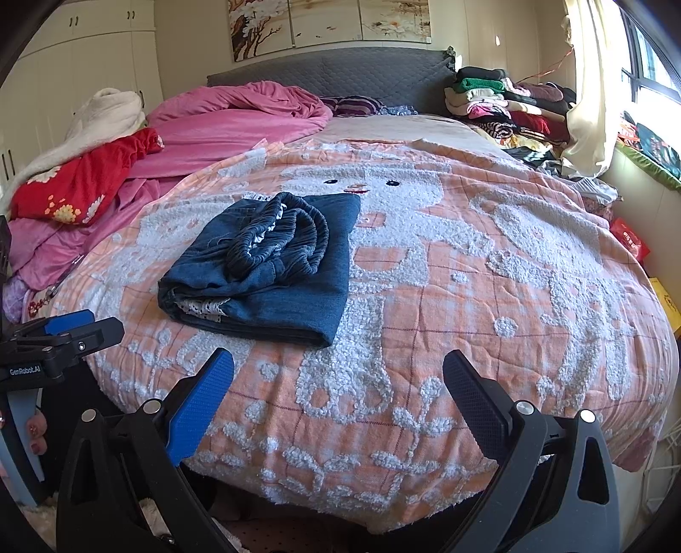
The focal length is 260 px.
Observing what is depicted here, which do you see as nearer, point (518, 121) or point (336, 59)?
point (518, 121)

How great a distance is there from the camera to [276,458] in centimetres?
16.4

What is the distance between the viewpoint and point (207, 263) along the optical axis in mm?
216

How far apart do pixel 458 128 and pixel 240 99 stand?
3.398 feet

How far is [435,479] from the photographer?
0.142 m

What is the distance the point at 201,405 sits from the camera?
3.03 inches

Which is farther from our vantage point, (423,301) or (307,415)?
(423,301)

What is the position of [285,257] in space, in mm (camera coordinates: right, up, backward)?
(-47, 19, -227)

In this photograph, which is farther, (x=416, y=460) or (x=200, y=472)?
(x=200, y=472)

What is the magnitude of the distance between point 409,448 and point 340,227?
0.700ft

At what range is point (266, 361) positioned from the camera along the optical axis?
0.668 feet

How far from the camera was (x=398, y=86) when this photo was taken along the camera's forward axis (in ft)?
5.230

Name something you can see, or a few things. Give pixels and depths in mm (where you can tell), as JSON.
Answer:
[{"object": "grey headboard", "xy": [340, 72], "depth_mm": 1597}, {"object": "pink duvet", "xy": [238, 123], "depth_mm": 721}, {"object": "curtain", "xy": [591, 93]}]

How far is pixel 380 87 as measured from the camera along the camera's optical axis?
1.621 metres

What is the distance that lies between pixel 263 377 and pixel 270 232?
0.420ft

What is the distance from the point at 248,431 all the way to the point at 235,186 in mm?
536

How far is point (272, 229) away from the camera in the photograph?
9.32 inches

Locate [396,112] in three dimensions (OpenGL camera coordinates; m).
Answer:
(0.422, 1.207, -1.579)
